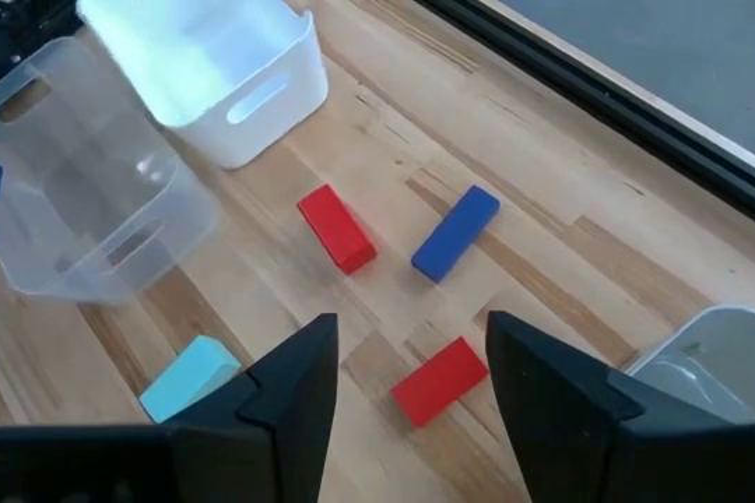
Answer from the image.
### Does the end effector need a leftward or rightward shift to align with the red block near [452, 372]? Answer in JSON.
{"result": "right"}

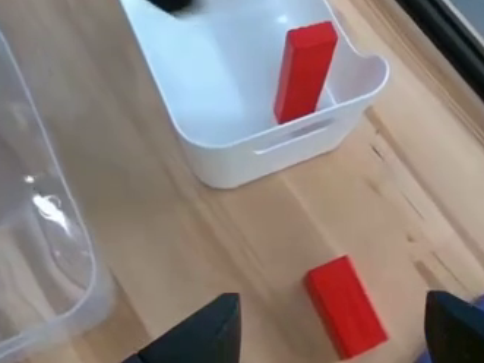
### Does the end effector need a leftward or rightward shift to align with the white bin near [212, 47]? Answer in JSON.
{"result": "left"}

